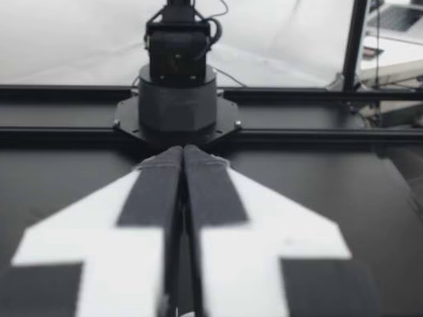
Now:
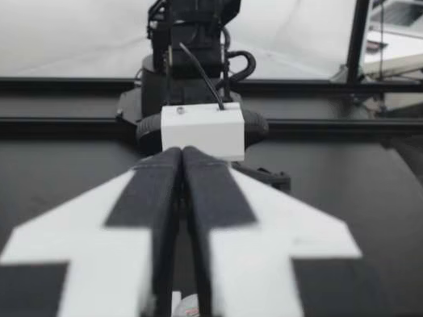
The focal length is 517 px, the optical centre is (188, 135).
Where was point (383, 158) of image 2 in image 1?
[377, 167]
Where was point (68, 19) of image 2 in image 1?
[65, 27]
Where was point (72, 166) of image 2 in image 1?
[69, 177]
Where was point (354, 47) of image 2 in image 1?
[351, 53]
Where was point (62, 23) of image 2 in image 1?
[59, 31]
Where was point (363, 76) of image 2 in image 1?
[359, 84]
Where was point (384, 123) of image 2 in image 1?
[379, 133]
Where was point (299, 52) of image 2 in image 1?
[296, 60]
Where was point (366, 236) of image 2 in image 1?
[361, 250]
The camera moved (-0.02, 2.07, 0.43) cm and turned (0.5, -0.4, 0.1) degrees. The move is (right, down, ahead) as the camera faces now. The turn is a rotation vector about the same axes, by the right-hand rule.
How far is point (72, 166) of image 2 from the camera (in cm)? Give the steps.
Same point in image 1: (69, 177)
Lens distortion: small
Without the rotation = (69, 177) rotated by (-0.5, 0.4, -0.1) degrees = (73, 182)
Parallax in y = 182 − 166 = 16 px
Pixels from centre = 182 − 135 = 47 px
Depth = (focal length × move down − pixels from centre × move ahead) ÷ parallax = (517 × 2.07 − 47 × 0.43) ÷ 16 = (1070.19 − 20.21) ÷ 16 = 1049.98 ÷ 16 = 65.6 cm
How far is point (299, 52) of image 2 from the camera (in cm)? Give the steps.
Same point in image 1: (296, 60)
Lens distortion: small
Without the rotation = (296, 60) rotated by (-0.5, 0.4, -0.1) degrees = (300, 64)
Parallax in y = 64 − 52 = 12 px
Pixels from centre = 64 − 135 = -71 px
Depth = (focal length × move down − pixels from centre × move ahead) ÷ parallax = (517 × 2.07 − (-71) × 0.43) ÷ 12 = (1070.19 − (-30.53)) ÷ 12 = 1100.72 ÷ 12 = 91.7 cm
